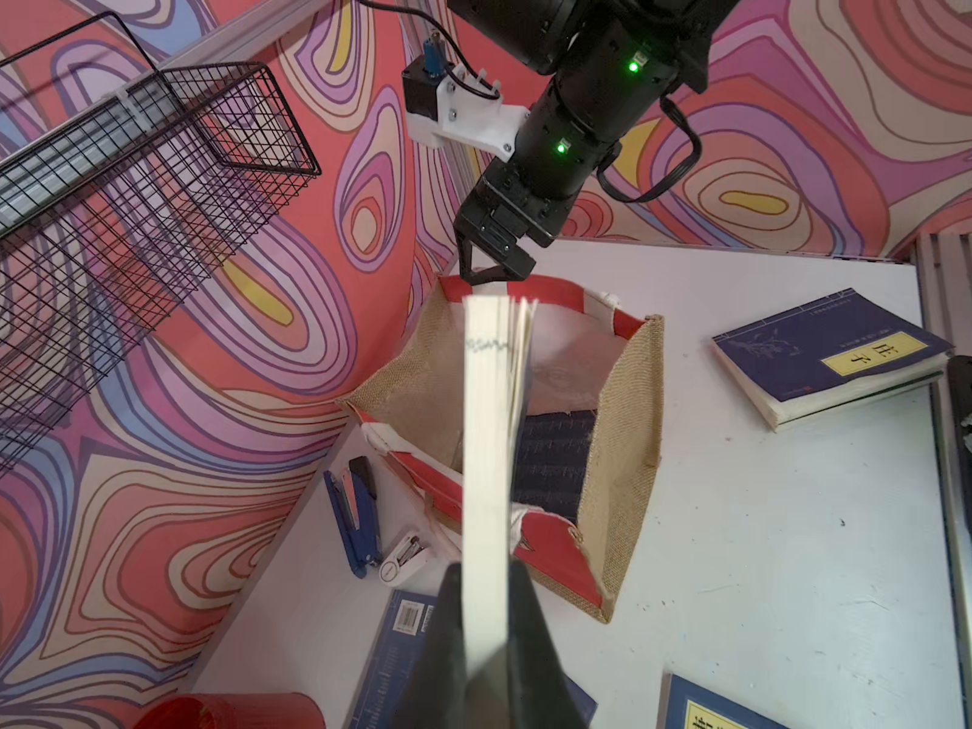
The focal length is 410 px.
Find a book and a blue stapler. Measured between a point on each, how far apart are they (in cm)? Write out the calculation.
Book: at (835, 353), depth ≈ 47.2 cm
Blue stapler: at (352, 489), depth ≈ 57.6 cm
Gap across the image ≈ 61.7 cm
Depth gap = 57.6 - 47.2 = 10.4 cm
Total distance = √(gap across the image² + depth gap²) = √(61.7² + 10.4²) = 62.6 cm
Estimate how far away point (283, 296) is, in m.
0.571
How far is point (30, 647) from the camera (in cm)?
39.8
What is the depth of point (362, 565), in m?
0.513
